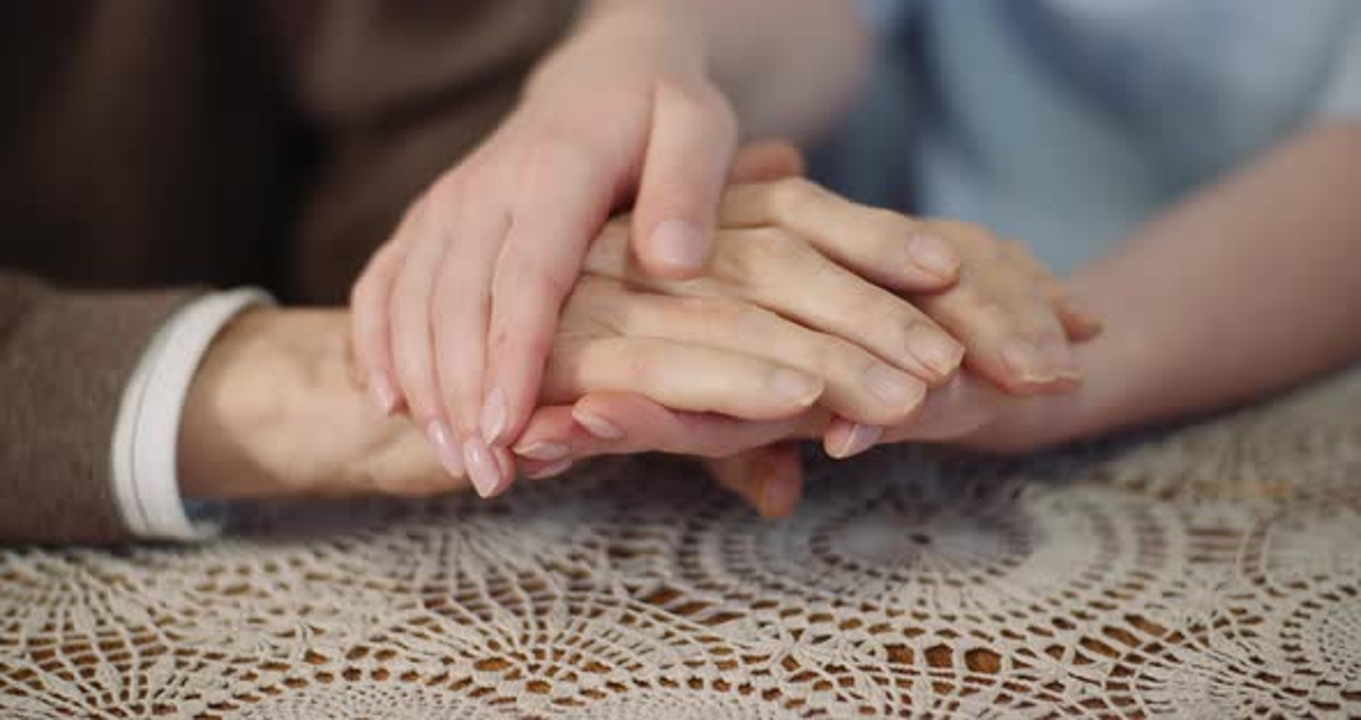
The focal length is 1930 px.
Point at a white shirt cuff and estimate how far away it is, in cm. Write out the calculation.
Position in the image: (162, 418)
Edge pixels: (134, 534), (201, 298)
Span in the image = sqrt((201 - 134)^2 + (534 - 298)^2) = 245 px
Real span: about 7.0 cm
Distance = focal length * real span / span in the image = 1930 * 7.0 / 245 = 55.1 cm
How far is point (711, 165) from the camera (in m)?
0.55
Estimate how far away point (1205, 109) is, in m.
0.71
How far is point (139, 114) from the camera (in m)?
0.75
